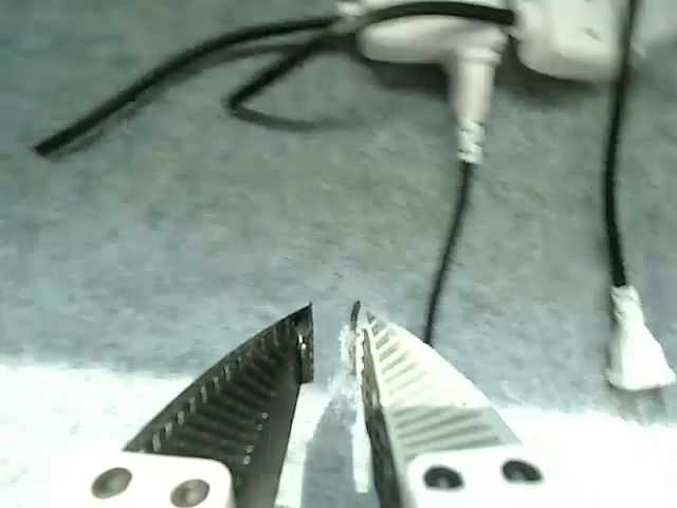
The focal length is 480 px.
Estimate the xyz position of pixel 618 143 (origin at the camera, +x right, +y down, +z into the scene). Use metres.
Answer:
(0.120, -0.048, 0.206)

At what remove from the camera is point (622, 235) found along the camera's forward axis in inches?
8.20

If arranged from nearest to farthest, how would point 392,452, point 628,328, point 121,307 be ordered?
1. point 392,452
2. point 121,307
3. point 628,328

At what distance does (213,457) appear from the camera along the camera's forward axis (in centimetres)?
8.1

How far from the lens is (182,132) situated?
0.185 m

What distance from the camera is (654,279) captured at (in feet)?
0.692

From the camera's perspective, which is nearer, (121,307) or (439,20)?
(439,20)

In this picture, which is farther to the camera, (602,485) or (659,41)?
(602,485)

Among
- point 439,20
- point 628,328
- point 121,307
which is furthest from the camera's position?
point 628,328

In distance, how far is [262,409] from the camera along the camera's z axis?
0.096 metres

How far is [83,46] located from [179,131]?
0.046 metres

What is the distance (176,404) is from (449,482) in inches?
2.02

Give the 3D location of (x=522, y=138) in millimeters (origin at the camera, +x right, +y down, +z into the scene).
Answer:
(77, -49, 201)

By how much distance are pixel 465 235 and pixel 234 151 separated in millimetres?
100

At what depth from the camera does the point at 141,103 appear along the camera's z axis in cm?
18.3

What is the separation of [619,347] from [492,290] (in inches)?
2.52

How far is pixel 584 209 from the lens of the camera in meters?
0.206

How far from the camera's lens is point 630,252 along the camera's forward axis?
20.9cm

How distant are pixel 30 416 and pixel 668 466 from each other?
0.895 feet

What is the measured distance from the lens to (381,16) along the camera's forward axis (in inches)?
6.23

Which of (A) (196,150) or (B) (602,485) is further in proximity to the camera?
(B) (602,485)

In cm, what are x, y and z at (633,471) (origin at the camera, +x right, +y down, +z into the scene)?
(13.3, 9.7, 21.4)

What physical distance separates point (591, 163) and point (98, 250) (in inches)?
8.05
